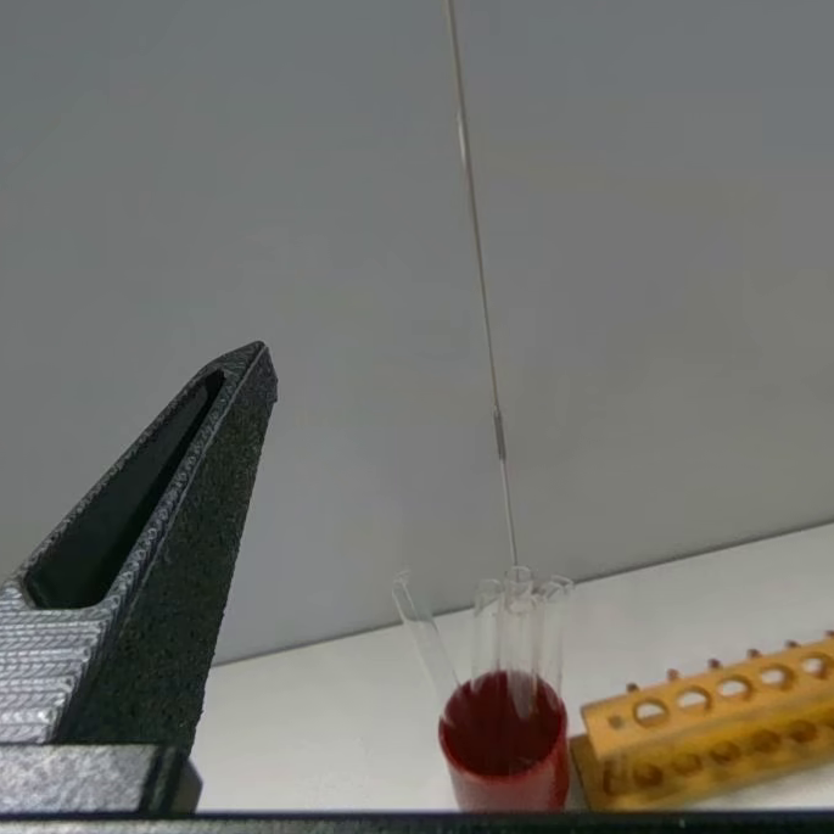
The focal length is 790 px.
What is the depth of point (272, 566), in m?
0.637
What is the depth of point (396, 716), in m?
0.609
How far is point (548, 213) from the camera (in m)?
0.538
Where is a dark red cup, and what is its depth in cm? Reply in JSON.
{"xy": [504, 750], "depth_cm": 52.1}
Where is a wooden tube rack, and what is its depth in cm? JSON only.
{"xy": [671, 716], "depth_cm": 48.8}
